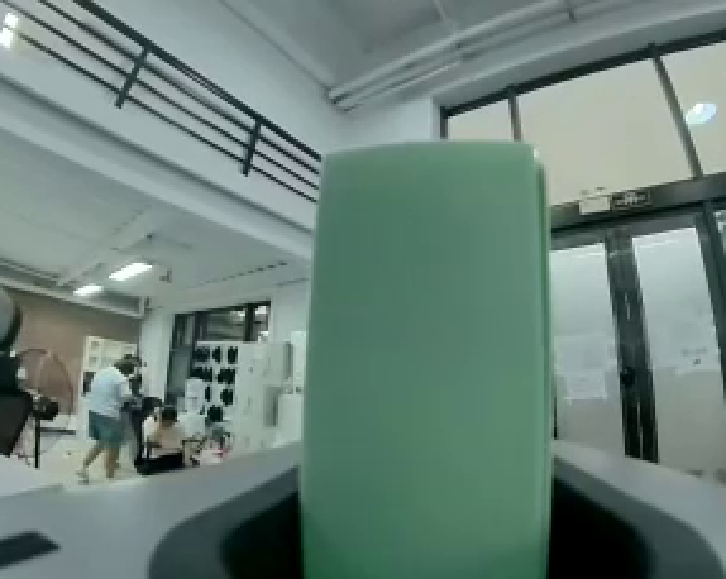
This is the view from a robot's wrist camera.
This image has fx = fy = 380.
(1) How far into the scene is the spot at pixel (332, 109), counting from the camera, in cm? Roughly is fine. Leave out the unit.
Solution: 459
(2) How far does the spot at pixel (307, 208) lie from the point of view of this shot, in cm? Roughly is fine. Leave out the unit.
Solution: 396
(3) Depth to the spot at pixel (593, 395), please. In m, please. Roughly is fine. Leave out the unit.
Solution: 2.57
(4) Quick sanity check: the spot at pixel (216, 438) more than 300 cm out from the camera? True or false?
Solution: True
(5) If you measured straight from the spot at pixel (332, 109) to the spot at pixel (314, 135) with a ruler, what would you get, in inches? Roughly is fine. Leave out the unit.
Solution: 23
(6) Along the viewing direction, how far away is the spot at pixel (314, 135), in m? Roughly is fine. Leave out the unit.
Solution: 4.29
